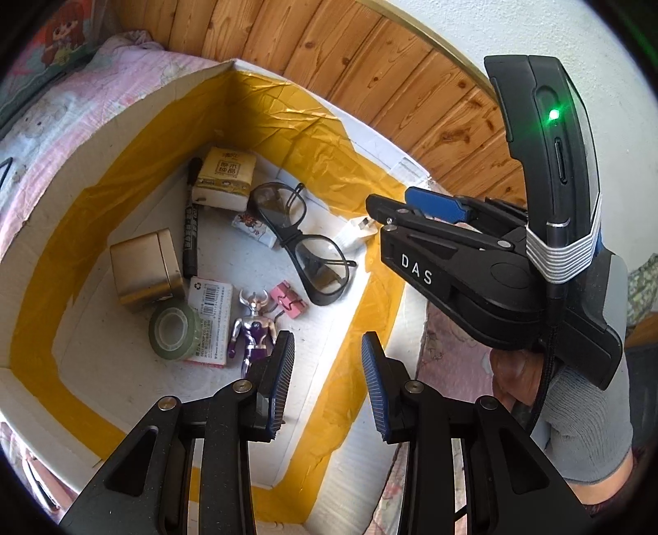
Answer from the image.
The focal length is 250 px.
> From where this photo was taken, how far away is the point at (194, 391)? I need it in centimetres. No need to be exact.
approx. 17 centimetres
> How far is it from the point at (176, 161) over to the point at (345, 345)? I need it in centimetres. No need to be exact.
approx. 24 centimetres
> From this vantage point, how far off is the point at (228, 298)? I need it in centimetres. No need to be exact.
approx. 20 centimetres
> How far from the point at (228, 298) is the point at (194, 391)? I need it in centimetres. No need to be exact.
approx. 8 centimetres
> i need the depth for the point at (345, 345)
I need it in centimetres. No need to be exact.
approx. 21 centimetres
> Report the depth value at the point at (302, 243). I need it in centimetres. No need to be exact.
approx. 24 centimetres
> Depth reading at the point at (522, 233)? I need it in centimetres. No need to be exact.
approx. 10 centimetres
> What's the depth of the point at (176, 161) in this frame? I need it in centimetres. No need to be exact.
approx. 20 centimetres
